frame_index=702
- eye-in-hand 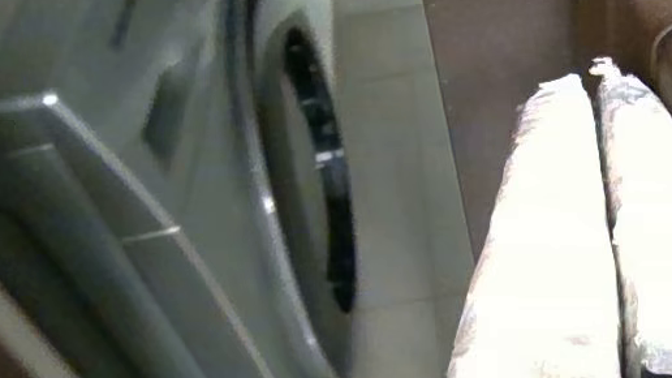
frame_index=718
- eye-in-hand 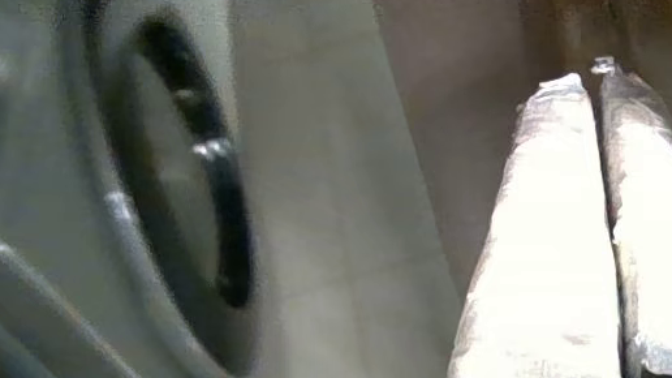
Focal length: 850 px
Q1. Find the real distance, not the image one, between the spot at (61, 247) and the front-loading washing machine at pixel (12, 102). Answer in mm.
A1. 120 millimetres

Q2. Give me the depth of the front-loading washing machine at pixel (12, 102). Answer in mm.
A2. 727 millimetres

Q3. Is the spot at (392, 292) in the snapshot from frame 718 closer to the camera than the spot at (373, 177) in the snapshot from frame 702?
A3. Yes

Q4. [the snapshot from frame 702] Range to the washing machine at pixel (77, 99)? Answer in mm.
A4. 588 millimetres

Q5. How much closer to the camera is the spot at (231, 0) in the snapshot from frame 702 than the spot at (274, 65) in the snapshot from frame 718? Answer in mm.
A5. 960 millimetres

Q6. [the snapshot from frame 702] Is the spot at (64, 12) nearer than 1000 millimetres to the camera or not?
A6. Yes

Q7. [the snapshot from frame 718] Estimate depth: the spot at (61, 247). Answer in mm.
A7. 719 millimetres

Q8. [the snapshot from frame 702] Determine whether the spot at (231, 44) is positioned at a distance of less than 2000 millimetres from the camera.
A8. Yes

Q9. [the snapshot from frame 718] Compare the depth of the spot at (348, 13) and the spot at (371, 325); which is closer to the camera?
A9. The spot at (371, 325)

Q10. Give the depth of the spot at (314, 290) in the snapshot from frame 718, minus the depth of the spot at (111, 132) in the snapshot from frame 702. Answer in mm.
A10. 875 millimetres

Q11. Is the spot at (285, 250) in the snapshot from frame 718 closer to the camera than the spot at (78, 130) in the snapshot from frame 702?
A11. No

